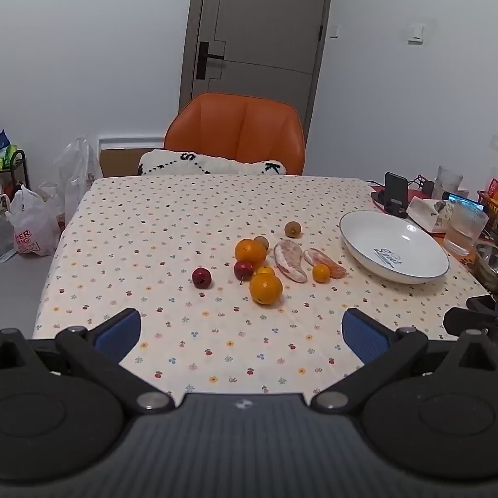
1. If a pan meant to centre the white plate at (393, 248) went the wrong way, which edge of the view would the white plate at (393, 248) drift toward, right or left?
right
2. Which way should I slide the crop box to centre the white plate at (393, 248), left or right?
right
